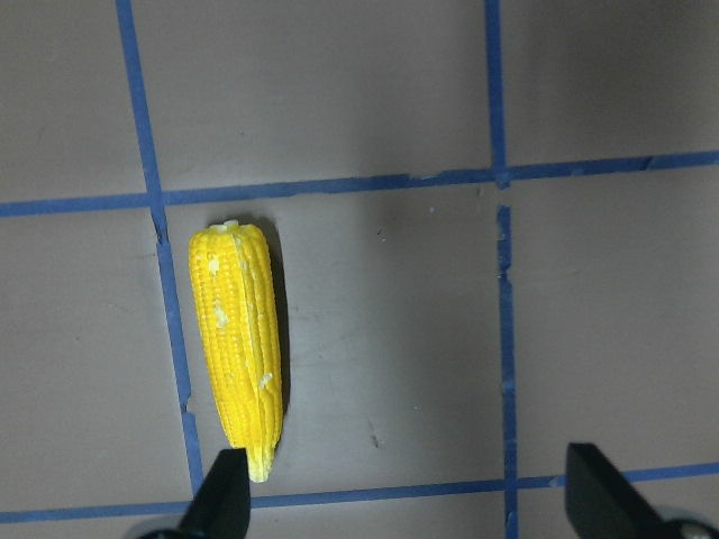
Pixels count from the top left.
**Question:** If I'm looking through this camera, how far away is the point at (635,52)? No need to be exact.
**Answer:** 34 cm

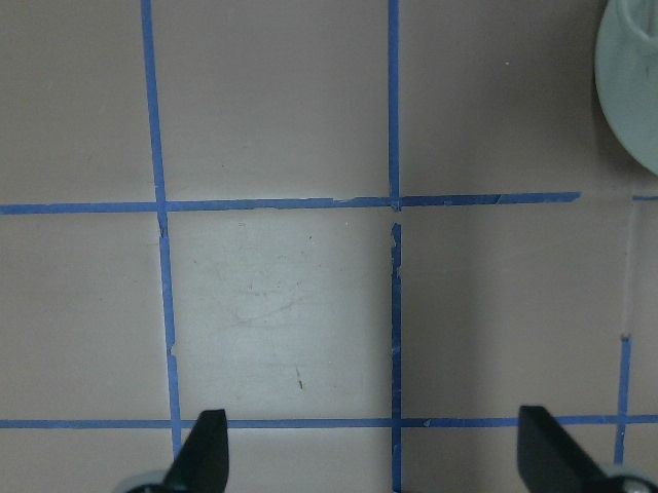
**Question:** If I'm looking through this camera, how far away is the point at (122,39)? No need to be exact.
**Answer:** 47 cm

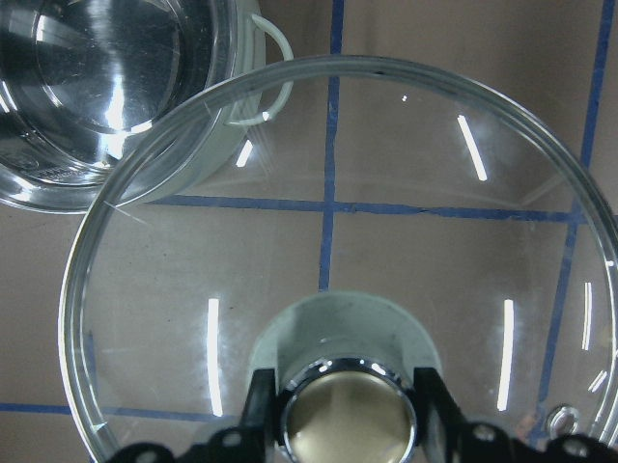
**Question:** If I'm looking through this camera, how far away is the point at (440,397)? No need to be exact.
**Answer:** 13 cm

